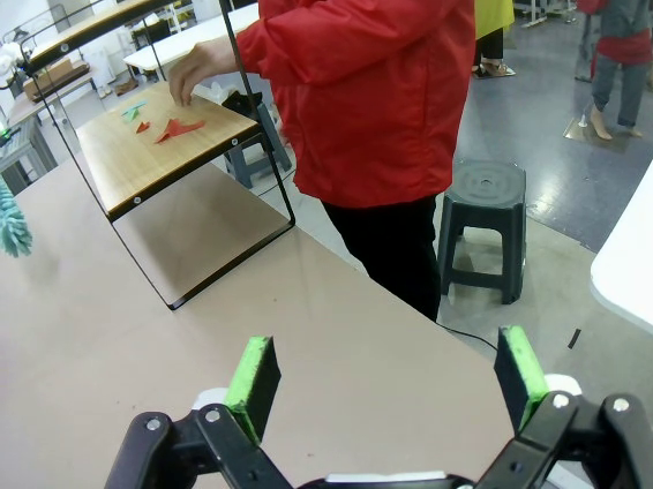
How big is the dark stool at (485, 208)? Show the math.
True span ≈ 43.2 cm
Endpoints: (478, 286), (490, 162)
Span in pixels = sqrt((490 - 478)^2 + (286 - 162)^2) = 125 px
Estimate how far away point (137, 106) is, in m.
0.624
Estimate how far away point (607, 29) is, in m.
1.769
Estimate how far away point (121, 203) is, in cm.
38.8
